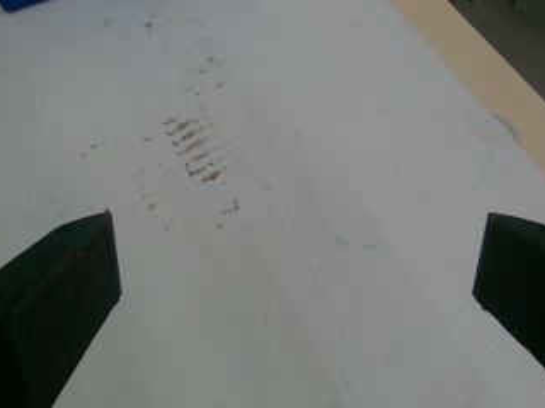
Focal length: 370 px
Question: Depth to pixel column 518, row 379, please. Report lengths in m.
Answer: Roughly 0.275 meters.

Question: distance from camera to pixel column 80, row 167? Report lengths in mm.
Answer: 302 millimeters or so.

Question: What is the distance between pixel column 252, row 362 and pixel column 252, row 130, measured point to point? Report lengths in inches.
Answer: approx 7.6 inches

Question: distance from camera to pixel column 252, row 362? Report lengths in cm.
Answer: It's 26.1 centimeters away.

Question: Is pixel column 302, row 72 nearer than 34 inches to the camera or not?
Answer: Yes

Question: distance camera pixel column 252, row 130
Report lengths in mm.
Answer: I'd say 331 millimeters.

